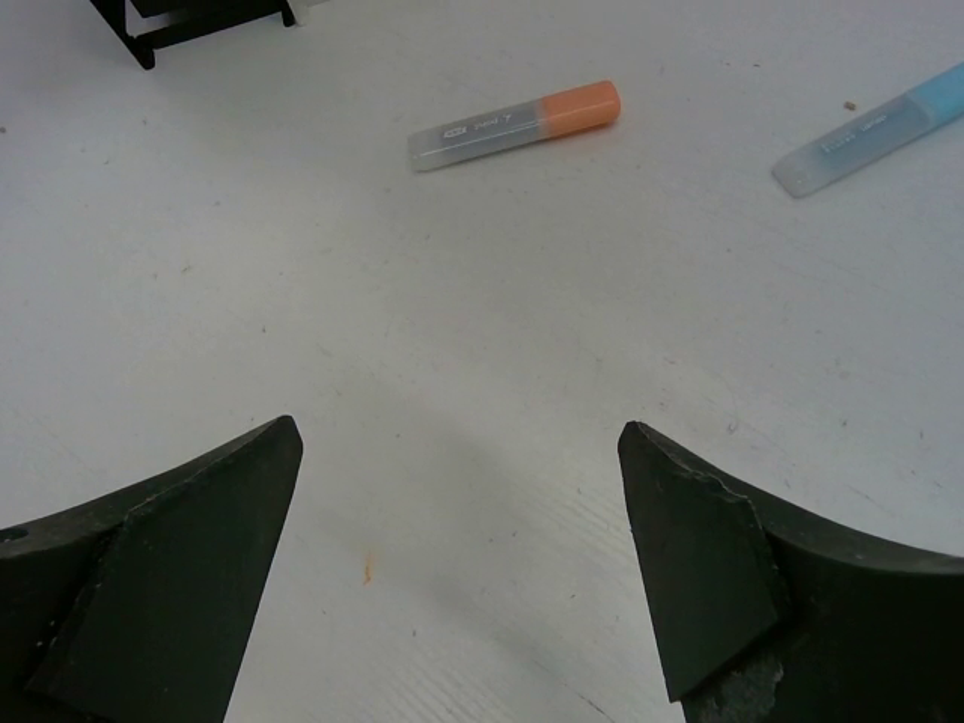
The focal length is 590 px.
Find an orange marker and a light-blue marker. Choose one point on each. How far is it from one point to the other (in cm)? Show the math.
Orange marker: pixel (591, 106), depth ≈ 31.8 cm
Light-blue marker: pixel (928, 106), depth ≈ 29.2 cm
Gap in the image plane ≈ 16.5 cm
Depth gap = 31.8 - 29.2 = 2.6 cm
Total distance = sqrt(gap in the image plane^2 + depth gap^2) = sqrt(16.5^2 + 2.6^2) = 16.7 cm
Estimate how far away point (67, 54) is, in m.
0.42
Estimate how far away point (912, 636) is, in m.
0.05
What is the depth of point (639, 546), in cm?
13.4
